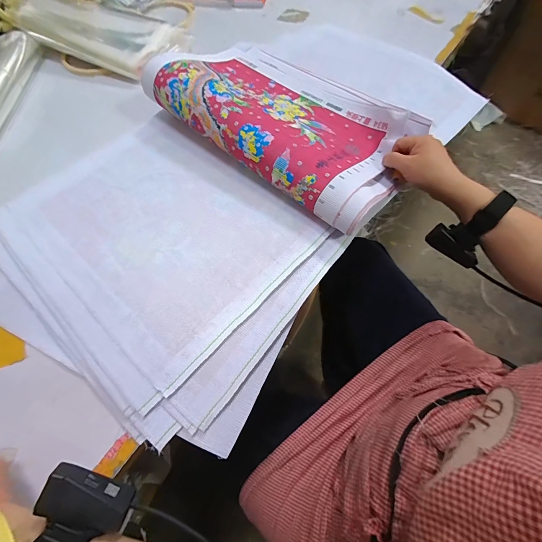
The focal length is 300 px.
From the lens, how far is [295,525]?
394 millimetres

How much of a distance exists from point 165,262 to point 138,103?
0.39 m

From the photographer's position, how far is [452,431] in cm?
30.5

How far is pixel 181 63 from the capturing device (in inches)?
19.44

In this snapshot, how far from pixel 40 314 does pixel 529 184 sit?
6.197ft

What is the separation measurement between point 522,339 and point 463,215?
0.91 m

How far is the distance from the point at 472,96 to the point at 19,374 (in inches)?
34.51

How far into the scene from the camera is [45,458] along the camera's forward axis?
317 millimetres

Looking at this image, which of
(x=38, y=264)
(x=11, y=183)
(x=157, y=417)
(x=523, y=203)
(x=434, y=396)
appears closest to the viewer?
(x=157, y=417)

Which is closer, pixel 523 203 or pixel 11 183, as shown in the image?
pixel 11 183

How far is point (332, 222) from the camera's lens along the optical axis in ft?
1.34

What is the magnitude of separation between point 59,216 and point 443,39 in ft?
3.20

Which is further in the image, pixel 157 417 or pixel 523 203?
pixel 523 203

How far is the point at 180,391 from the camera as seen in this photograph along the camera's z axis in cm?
33.5

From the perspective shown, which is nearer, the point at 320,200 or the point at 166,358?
the point at 166,358

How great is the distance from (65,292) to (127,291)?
0.274 feet

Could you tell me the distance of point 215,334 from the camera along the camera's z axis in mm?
359

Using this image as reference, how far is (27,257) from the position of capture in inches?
16.57

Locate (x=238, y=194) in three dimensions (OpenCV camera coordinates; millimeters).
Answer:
(-52, -121, 469)

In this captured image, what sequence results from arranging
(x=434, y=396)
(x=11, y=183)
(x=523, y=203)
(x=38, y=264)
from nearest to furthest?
(x=434, y=396) → (x=38, y=264) → (x=11, y=183) → (x=523, y=203)

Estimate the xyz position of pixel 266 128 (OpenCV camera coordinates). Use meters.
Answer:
(-0.007, -0.209, 0.438)

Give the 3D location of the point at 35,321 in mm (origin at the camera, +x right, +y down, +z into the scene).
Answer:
(-304, 65, 385)

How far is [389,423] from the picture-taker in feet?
1.21
